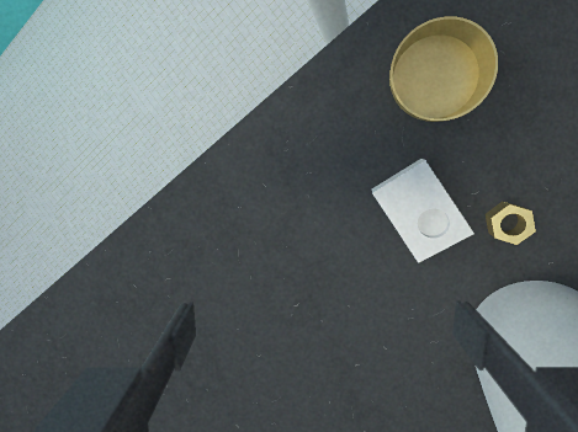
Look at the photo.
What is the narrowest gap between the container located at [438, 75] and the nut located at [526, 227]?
Approx. 9 cm.
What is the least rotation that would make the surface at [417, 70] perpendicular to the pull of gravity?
Approx. 0°.
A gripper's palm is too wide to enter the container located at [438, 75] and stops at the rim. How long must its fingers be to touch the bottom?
Approx. 3 cm.
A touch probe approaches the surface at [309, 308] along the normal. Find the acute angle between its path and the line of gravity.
Approx. 0°.
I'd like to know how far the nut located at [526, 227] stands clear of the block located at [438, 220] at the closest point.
Approx. 2 cm.
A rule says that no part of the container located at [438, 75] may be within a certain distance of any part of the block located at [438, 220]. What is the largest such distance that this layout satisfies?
Approx. 3 cm.
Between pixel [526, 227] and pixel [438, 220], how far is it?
Approx. 7 cm.
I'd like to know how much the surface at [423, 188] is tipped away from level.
Approx. 0°.
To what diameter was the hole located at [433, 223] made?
Approx. 3 cm.
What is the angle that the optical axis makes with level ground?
Approx. 72°.
